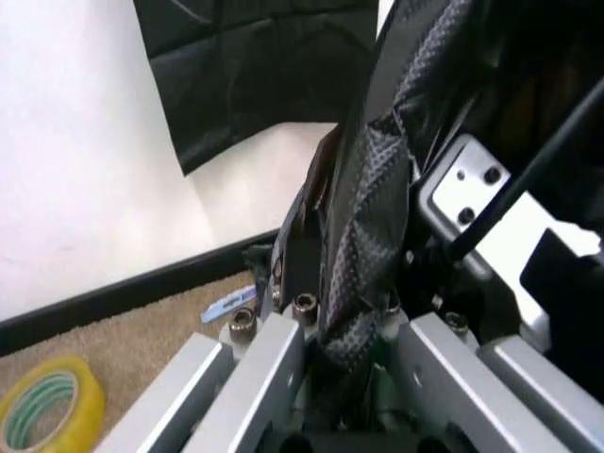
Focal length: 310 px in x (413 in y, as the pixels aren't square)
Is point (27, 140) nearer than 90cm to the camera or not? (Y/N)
Y.

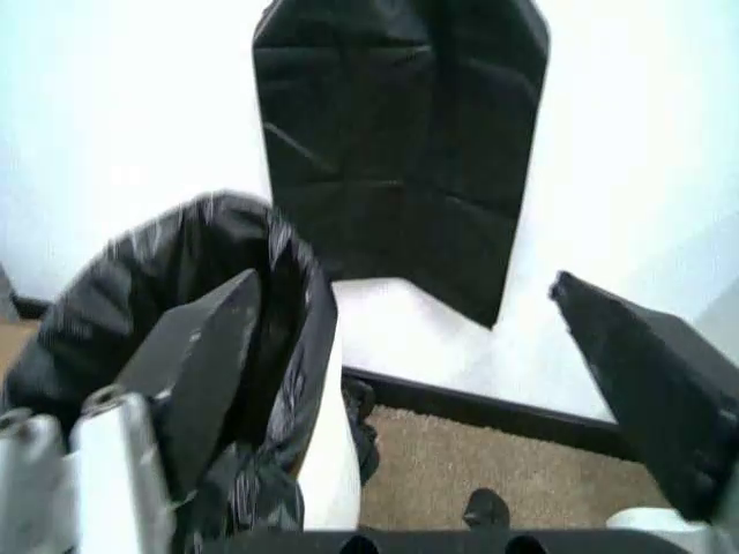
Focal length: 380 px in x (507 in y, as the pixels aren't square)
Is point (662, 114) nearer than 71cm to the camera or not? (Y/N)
Y.

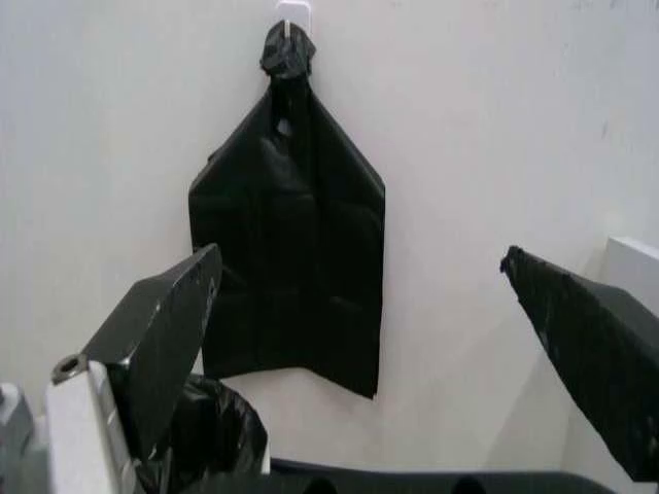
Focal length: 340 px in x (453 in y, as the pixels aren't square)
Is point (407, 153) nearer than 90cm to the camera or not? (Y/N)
Y.

